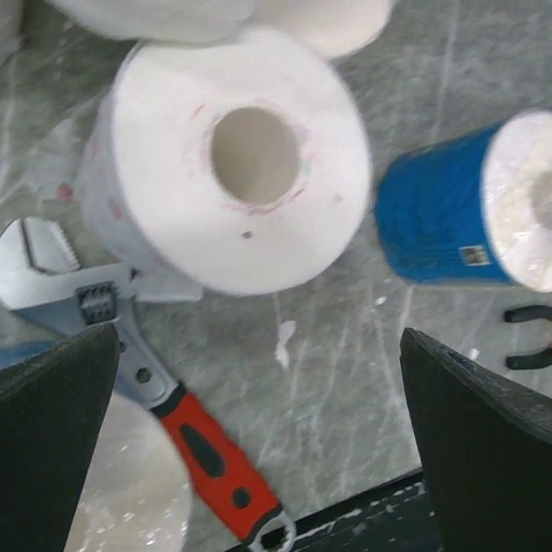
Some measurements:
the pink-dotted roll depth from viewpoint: 196 millimeters
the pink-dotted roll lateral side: left
